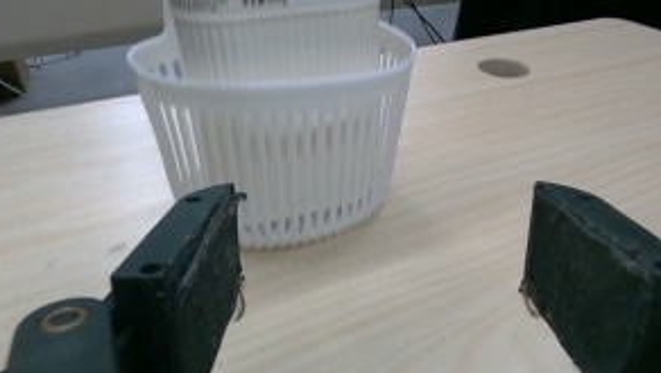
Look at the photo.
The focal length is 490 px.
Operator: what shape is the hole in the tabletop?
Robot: round
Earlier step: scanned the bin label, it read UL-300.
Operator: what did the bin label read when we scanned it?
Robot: UL-300
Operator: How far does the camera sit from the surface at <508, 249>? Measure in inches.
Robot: 10.9
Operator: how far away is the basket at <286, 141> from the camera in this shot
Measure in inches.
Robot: 8.9
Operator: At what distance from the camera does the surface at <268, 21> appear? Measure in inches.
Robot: 8.8
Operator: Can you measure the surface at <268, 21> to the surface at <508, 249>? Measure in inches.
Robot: 7.1
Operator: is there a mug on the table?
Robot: no, no mug
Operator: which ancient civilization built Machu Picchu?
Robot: The Inca built Machu Picchu.
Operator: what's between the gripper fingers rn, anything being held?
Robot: nothing, gripper is open
